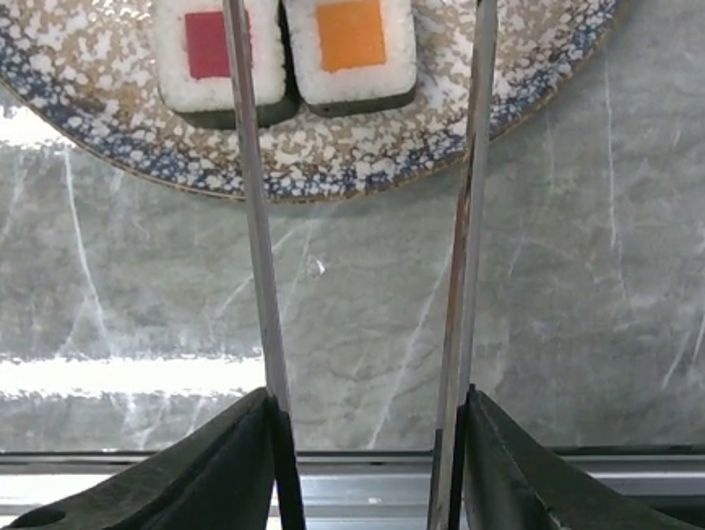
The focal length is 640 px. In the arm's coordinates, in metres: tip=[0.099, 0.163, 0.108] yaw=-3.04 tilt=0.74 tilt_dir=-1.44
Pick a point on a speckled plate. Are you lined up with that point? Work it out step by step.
Speckled plate: pixel (51, 13)
Spot straight below the gripper: (387, 338)
Gap right in the picture: about -0.118 m
Gap up in the picture: about 0.120 m
Picture right, in the arm's axes = (cos(yaw), sin(yaw)) = (cos(-3.04), sin(-3.04)) = (-0.995, -0.101)
Picture up, in the arm's axes = (-sin(yaw), cos(yaw)) = (0.101, -0.995)
Move = gap right * picture right + gap up * picture up = -0.118 * (-0.995, -0.101) + 0.120 * (0.101, -0.995) = (0.130, -0.107) m
Target = tip + move = (0.099, 0.163) + (0.130, -0.107) = (0.229, 0.056) m
Length of the move = sqrt(0.130^2 + (-0.107)^2) = 0.168 m
Lined up (within 0.02 m)? 0.168 >= 0.02, so no
